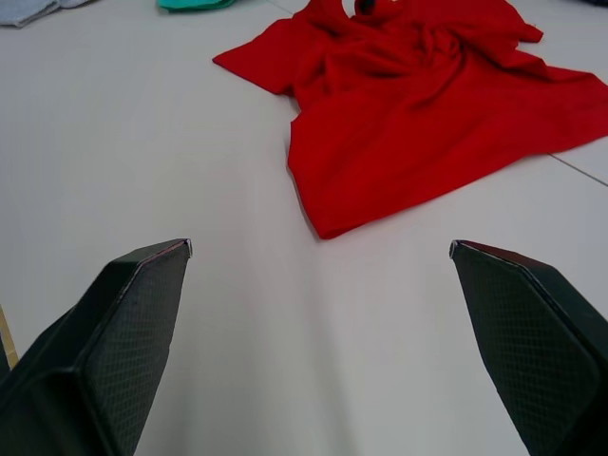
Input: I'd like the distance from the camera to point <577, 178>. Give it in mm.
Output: 267mm
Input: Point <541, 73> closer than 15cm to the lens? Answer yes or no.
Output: no
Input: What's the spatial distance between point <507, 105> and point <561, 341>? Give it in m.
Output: 0.320m
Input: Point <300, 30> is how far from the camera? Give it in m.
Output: 0.419m
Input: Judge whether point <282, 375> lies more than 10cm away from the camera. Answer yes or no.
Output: yes
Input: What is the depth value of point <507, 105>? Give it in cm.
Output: 32.3cm
